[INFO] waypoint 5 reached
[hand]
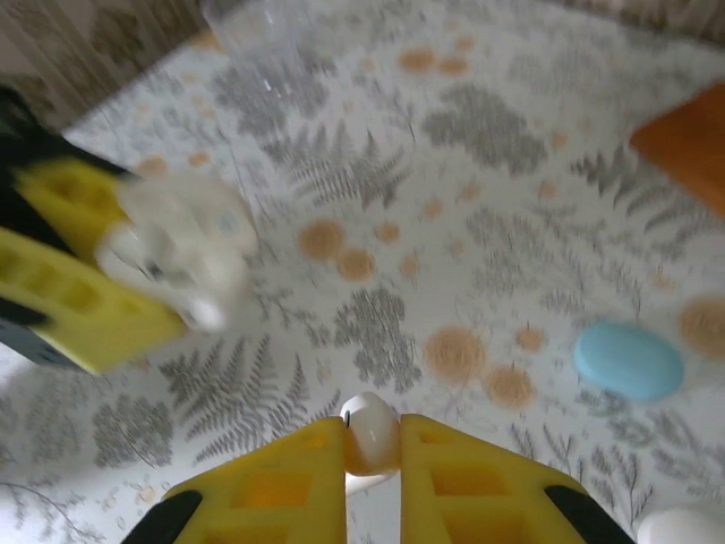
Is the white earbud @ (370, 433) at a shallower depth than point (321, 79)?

yes

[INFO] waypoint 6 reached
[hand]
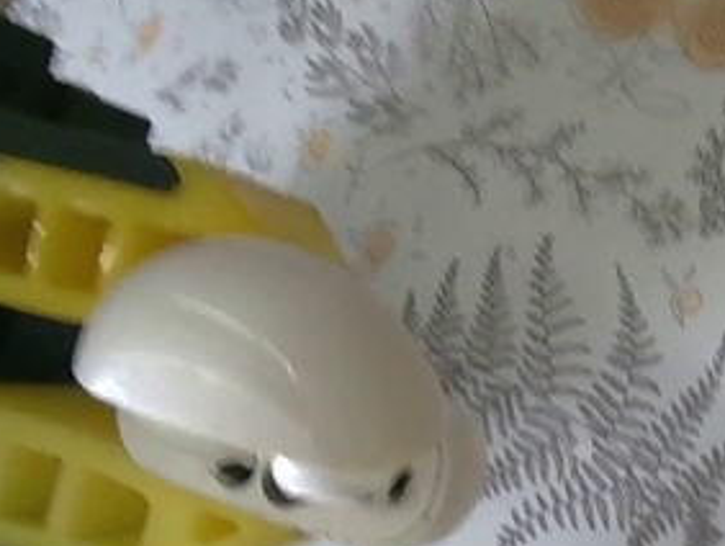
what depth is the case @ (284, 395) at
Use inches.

about 4.5 in

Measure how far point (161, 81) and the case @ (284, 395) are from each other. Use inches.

about 15.8 in

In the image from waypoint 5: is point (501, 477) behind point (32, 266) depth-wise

no

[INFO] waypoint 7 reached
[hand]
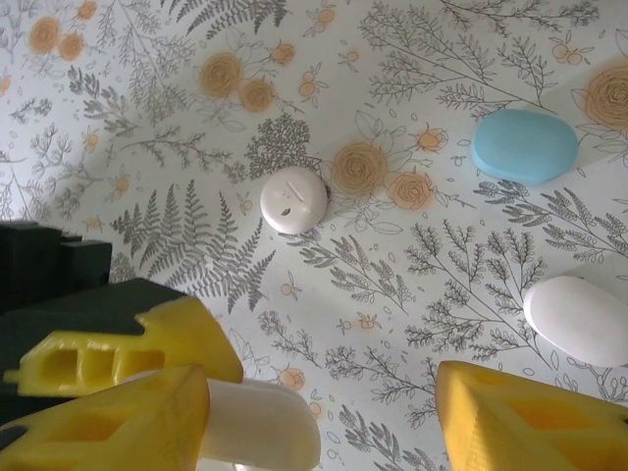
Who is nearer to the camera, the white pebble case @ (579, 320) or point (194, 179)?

the white pebble case @ (579, 320)

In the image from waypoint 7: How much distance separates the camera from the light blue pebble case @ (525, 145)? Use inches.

about 9.0 in

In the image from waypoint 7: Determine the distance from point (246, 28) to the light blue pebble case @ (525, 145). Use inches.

about 9.4 in

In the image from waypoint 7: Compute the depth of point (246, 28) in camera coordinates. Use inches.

about 12.7 in

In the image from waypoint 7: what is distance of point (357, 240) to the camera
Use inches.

about 10.9 in

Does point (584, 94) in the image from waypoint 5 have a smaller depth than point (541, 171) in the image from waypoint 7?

no

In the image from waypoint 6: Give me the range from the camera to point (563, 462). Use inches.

about 12.4 in

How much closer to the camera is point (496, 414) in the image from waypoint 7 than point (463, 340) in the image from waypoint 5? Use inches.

9.8 in

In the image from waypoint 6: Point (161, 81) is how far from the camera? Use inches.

about 19.4 in

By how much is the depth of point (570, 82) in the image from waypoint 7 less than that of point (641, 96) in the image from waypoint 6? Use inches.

3.2 in

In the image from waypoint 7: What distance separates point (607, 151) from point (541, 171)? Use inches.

about 2.1 in

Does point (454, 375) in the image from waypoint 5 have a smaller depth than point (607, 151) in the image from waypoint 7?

no

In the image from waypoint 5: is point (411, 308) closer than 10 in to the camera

no

